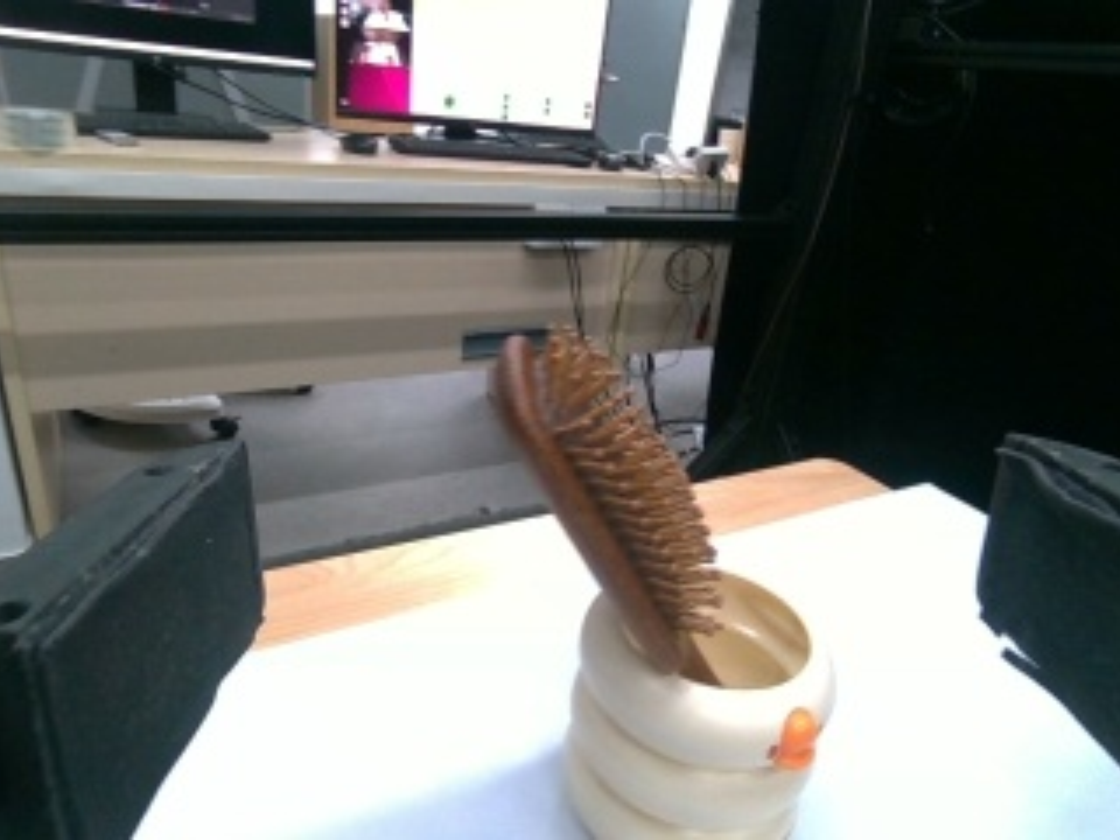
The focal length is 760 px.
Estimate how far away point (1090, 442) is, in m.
1.24
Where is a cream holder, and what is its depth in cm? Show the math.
Pixel: (684, 750)
Edge pixels: (572, 707), (831, 707)
Apparent size = 831 - 572 = 259 px
True size ~ 10.1 cm
Depth = focal length * true size / apparent size = 760 * 10.1 / 259 = 29.6 cm
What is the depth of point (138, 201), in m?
1.15
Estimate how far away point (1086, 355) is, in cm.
122.8
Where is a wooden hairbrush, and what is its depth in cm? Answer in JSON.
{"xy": [603, 463], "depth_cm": 24.0}
